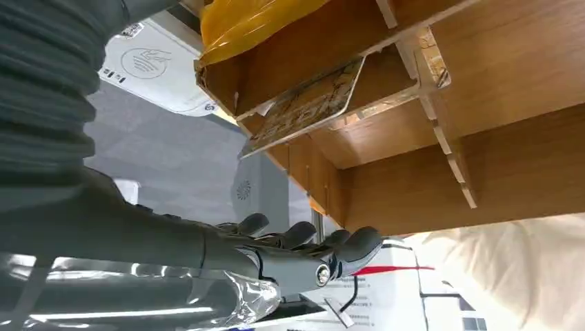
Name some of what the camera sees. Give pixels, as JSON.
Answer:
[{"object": "boxed card", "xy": [310, 103]}]

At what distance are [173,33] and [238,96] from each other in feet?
0.196

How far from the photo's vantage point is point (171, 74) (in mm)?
223

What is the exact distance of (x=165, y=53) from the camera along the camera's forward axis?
203 mm

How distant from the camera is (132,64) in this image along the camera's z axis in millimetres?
211

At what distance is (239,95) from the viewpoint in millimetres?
185

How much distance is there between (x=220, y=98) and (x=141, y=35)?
0.072m

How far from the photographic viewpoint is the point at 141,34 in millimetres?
188

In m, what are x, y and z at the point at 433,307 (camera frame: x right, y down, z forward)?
(2.611, 2.614, 5.504)

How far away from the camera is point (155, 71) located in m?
0.220

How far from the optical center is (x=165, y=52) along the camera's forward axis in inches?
8.01

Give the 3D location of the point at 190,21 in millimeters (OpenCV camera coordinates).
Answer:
(-69, -99, 200)

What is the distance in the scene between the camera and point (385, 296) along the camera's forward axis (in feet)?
16.724
